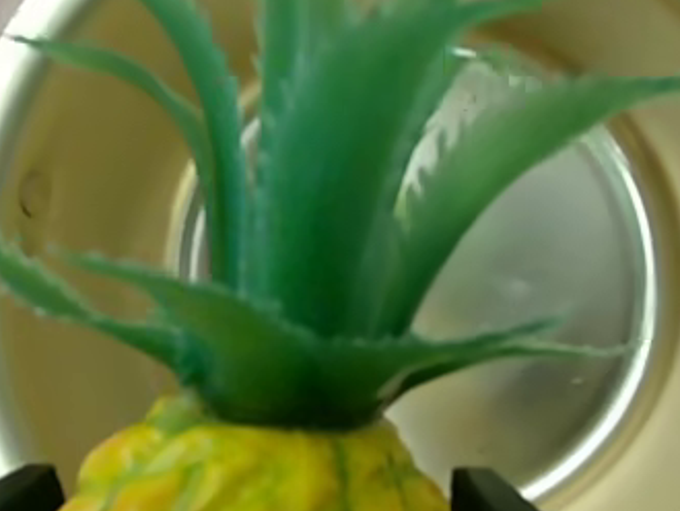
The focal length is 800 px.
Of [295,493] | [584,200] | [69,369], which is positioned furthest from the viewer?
[584,200]

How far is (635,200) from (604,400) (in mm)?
48

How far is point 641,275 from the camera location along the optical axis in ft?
0.615

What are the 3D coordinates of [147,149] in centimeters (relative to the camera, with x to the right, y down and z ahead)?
(-4.6, -2.5, 19.2)

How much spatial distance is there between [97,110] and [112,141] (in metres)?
0.010

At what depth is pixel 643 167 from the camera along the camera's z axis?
184 mm

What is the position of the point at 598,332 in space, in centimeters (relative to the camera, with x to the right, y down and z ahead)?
(6.3, 1.9, 19.2)

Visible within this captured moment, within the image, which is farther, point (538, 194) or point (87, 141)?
point (538, 194)

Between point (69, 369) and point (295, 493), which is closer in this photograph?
point (295, 493)

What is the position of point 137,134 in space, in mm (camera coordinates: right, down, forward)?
(-47, -28, 187)

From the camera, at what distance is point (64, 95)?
16.3 cm

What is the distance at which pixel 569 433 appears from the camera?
0.192 metres

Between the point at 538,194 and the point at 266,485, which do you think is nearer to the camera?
the point at 266,485

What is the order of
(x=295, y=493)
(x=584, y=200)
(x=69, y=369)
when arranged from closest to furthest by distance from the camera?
(x=295, y=493)
(x=69, y=369)
(x=584, y=200)

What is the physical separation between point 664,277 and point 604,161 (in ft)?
0.101

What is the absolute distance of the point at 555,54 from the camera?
0.595 feet

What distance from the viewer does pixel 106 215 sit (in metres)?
0.189

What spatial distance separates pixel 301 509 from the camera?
0.085m

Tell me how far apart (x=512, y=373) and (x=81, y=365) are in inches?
4.03

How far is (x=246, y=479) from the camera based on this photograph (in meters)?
0.087

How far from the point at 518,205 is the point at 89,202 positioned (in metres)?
0.103

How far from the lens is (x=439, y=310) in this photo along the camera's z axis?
0.666 feet
